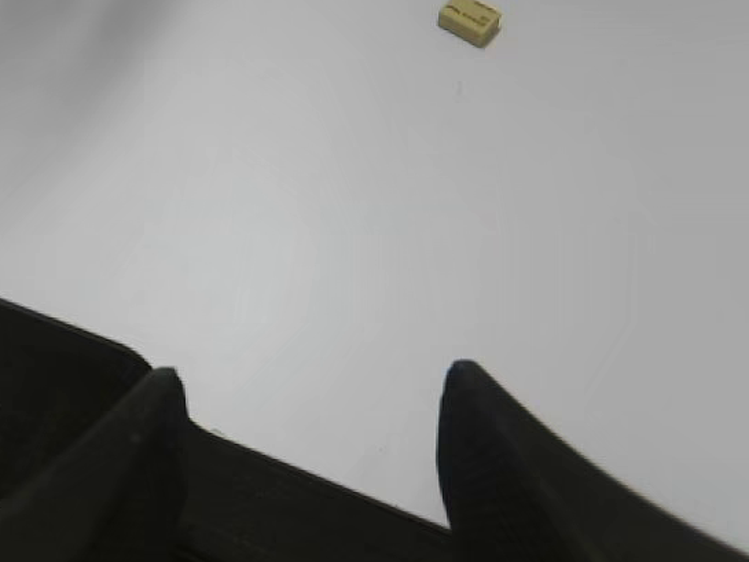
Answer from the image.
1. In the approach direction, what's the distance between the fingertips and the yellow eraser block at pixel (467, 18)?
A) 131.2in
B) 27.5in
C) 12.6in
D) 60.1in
C)
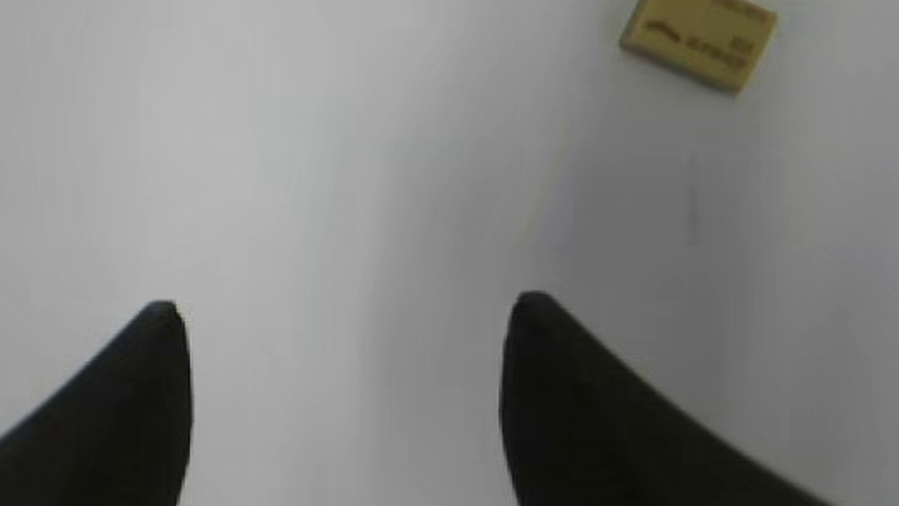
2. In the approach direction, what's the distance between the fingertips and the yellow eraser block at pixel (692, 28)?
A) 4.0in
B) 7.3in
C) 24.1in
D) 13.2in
A)
